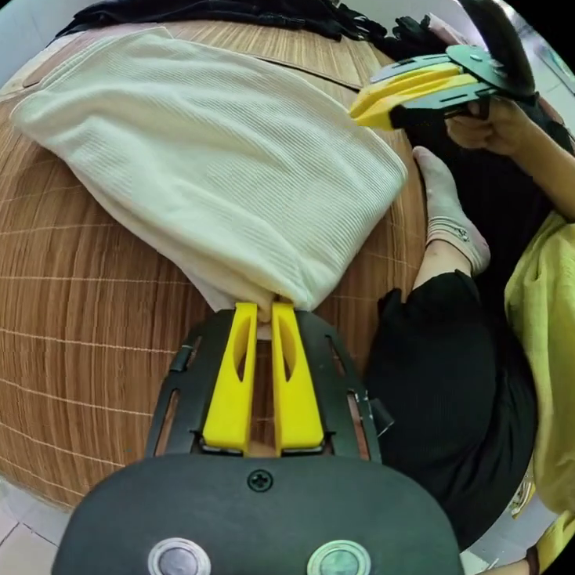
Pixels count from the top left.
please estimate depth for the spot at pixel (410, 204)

About 0.403 m.

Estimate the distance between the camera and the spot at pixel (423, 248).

0.397 m or so.

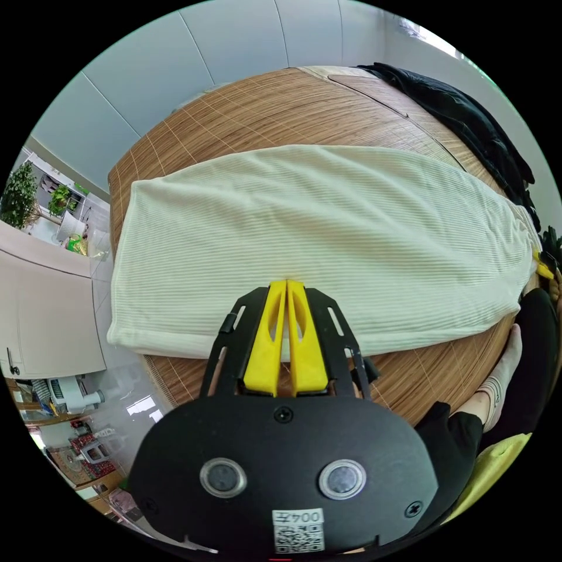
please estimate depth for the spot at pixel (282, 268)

About 0.215 m.

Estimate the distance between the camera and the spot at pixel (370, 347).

0.175 m or so.

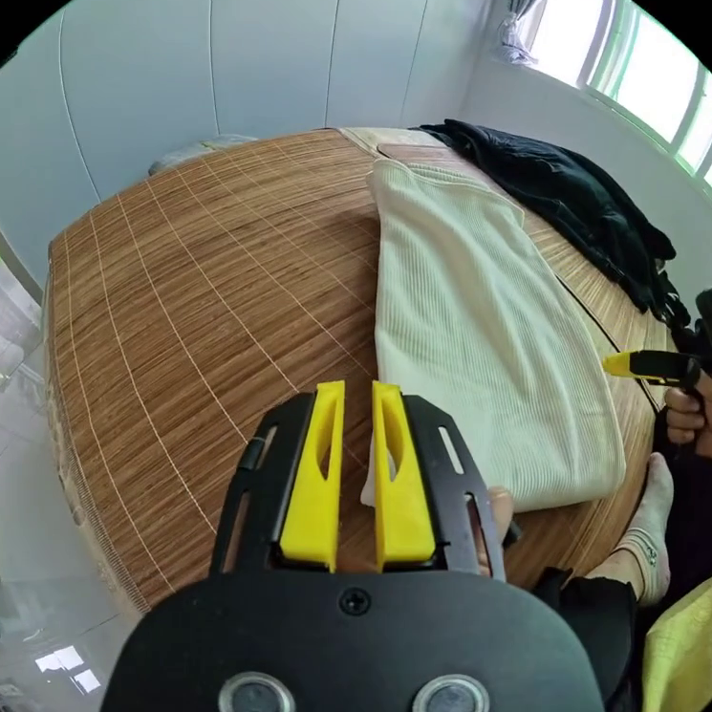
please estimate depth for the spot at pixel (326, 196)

About 0.542 m.

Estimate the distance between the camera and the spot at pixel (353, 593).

0.043 m or so.

